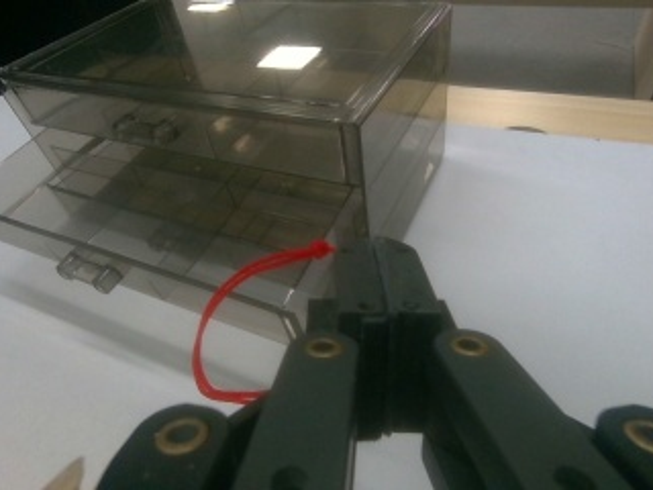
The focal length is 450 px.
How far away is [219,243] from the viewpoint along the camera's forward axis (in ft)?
0.804

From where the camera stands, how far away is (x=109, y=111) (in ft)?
0.759

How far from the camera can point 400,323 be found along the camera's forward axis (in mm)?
79

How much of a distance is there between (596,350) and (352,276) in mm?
168

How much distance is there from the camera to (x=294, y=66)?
0.266 metres

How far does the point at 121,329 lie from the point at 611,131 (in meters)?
0.380

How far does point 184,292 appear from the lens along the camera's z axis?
0.191 meters

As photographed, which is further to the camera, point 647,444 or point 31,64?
point 31,64

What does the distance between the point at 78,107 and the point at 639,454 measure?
10.83 inches

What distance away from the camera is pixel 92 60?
0.282 metres

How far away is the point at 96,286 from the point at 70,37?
0.591 feet

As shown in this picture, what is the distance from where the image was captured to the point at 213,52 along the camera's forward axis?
29.3cm

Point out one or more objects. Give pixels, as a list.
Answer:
- bottom drawer (145,254)

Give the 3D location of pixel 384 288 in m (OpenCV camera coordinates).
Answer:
(0.012, 0.009, 0.088)

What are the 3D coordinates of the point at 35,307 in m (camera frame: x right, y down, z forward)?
(-0.176, 0.038, 0.269)

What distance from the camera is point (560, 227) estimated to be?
0.840 feet

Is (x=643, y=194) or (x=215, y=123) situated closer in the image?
(x=215, y=123)

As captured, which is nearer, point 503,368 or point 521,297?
point 503,368
